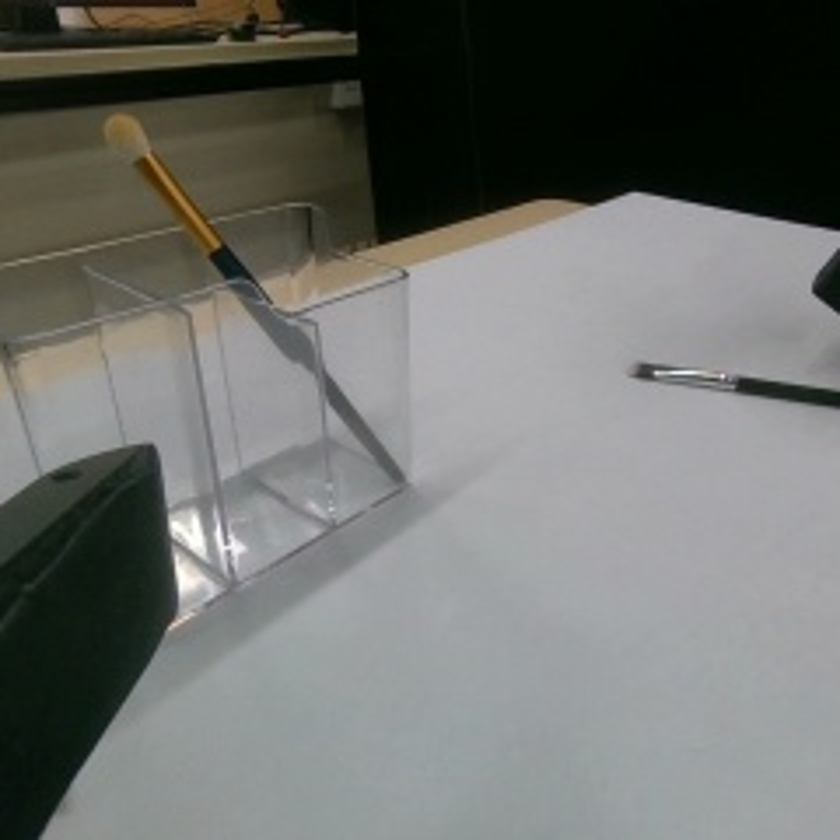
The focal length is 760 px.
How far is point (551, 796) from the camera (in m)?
0.183
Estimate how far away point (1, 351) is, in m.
0.170
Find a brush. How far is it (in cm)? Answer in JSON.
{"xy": [127, 141], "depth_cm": 23.3}
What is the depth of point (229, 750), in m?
0.192
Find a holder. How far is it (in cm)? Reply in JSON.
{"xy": [113, 351], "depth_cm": 18.4}
